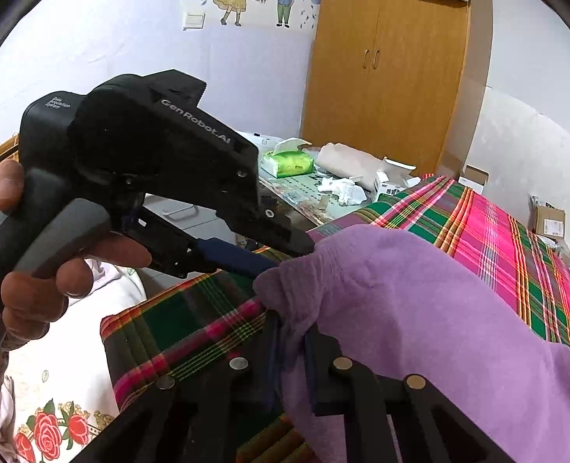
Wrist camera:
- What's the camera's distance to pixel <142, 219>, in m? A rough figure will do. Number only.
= 0.13
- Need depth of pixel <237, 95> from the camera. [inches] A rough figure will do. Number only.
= 40
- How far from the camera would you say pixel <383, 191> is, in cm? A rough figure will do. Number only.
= 55
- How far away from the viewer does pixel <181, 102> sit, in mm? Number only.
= 80
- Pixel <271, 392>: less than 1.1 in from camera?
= No
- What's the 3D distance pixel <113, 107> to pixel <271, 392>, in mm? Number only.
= 122
